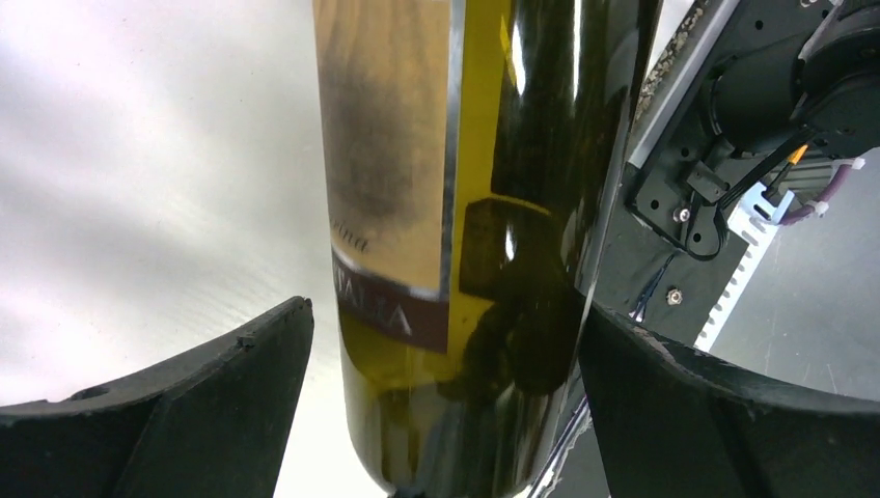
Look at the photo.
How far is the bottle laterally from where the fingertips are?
7 mm to the right

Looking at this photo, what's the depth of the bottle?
75 mm

